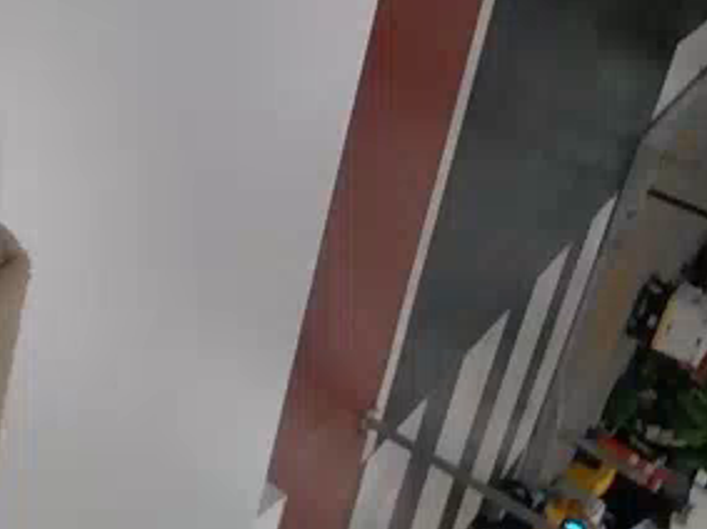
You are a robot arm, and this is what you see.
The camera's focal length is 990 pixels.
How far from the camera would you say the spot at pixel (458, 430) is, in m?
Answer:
5.45 m.
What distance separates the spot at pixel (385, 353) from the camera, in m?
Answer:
3.77 m.
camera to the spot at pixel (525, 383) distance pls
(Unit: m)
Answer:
6.62 m.
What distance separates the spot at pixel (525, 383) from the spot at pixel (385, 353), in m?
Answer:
3.04 m.
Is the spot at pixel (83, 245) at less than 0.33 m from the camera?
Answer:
No.
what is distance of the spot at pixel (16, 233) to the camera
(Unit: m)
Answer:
0.37 m.
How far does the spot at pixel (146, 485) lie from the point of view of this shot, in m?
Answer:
0.57 m.
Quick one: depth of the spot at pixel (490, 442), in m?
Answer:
6.45 m.
